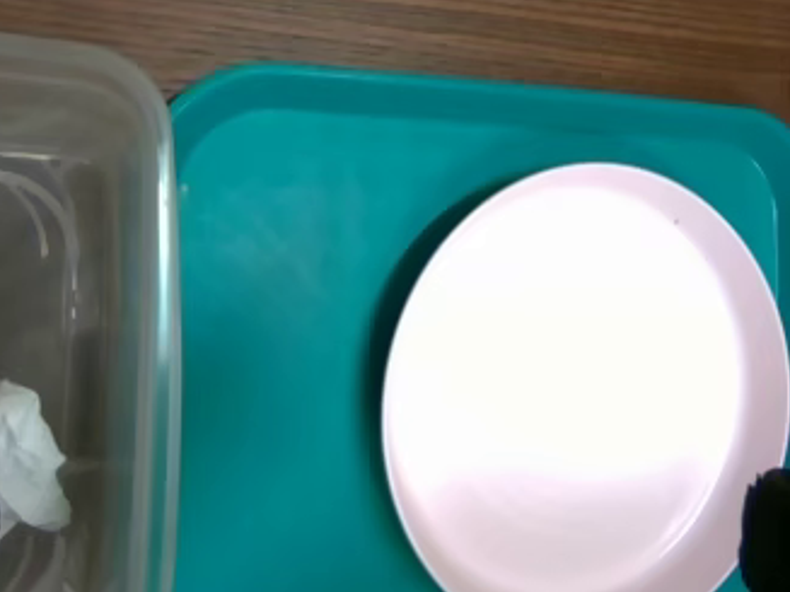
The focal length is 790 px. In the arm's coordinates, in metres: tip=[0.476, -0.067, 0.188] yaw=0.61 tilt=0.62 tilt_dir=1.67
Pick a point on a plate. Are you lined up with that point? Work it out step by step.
Plate: pixel (588, 399)
Where the gripper would land if lowered vertically: (184, 355)
Gap right in the image: about 0.164 m
Gap up in the image: about -0.021 m
Image right, in the arm's axes = (cos(yaw), sin(yaw)) = (cos(0.61), sin(0.61)) = (0.820, 0.573)
Image up, in the arm's axes = (-sin(yaw), cos(yaw)) = (-0.573, 0.820)
Move = gap right * image right + gap up * image up = 0.164 * (0.820, 0.573) + (-0.021) * (-0.573, 0.820) = (0.147, 0.077) m
New position = tip + move = (0.476, -0.067) + (0.147, 0.077) = (0.623, 0.010) m
Length of the move = sqrt(0.147^2 + 0.077^2) = 0.166 m
Lined up (within 0.02 m)? 0.166 >= 0.02, so no
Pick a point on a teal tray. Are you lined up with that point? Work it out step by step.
Teal tray: pixel (339, 160)
Where the gripper would land if lowered vertically: (184, 355)
Gap right in the image: about 0.055 m
Gap up in the image: about 0.072 m
Image right, in the arm's axes = (cos(yaw), sin(yaw)) = (cos(0.61), sin(0.61)) = (0.820, 0.573)
Image up, in the arm's axes = (-sin(yaw), cos(yaw)) = (-0.573, 0.820)
Move = gap right * image right + gap up * image up = 0.055 * (0.820, 0.573) + 0.072 * (-0.573, 0.820) = (0.004, 0.091) m
New position = tip + move = (0.476, -0.067) + (0.004, 0.091) = (0.480, 0.024) m
Length of the move = sqrt(0.004^2 + 0.091^2) = 0.091 m
Lined up (within 0.02 m)? 0.091 >= 0.02, so no
